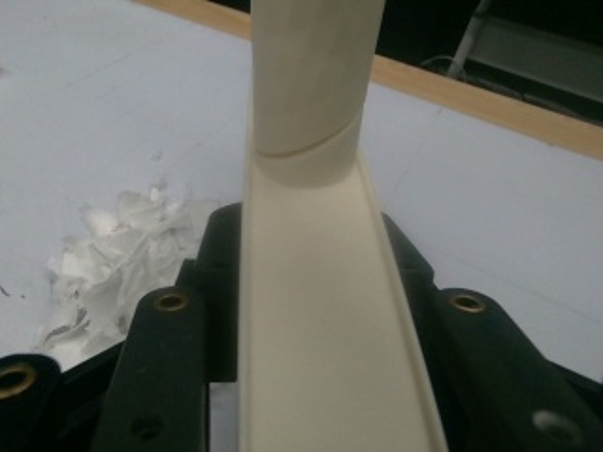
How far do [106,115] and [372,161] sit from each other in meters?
0.18

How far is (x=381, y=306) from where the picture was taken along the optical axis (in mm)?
76

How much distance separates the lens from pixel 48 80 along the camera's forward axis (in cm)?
28.4

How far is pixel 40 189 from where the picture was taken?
0.21m

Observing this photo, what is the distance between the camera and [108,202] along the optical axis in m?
0.21

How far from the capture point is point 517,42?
1410mm

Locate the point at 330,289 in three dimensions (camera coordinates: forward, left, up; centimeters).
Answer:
(7.9, -0.5, -1.2)

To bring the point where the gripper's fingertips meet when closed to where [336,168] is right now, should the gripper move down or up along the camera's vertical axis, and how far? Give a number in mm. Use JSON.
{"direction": "up", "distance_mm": 21}

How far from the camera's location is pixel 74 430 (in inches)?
2.31

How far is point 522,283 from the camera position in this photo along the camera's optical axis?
217 millimetres

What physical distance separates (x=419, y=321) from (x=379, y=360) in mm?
14

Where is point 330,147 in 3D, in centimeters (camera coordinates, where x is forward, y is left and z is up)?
(9.9, -0.7, 1.9)

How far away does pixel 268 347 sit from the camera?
0.228 feet

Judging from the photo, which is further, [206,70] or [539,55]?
[539,55]

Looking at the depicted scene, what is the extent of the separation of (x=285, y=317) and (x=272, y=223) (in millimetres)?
24

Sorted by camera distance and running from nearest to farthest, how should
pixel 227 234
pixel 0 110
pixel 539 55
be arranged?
1. pixel 227 234
2. pixel 0 110
3. pixel 539 55

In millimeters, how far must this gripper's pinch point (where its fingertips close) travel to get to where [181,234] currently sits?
108

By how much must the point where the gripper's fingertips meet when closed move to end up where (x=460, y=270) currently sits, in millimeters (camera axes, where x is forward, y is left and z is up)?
(104, -82, -16)

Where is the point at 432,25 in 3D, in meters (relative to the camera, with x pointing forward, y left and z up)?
(1.541, -0.475, 0.735)

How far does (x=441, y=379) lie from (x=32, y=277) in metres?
0.18

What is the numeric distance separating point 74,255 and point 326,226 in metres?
0.11

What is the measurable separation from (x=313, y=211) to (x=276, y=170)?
0.055ft

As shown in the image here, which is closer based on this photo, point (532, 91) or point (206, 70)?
point (206, 70)

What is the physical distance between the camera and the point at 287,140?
0.321 feet

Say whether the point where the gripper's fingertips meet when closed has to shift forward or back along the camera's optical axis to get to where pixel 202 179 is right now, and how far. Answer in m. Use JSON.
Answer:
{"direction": "forward", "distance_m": 0.121}

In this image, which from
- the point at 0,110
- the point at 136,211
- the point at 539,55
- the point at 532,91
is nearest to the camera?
the point at 136,211

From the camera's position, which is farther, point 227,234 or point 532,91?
point 532,91
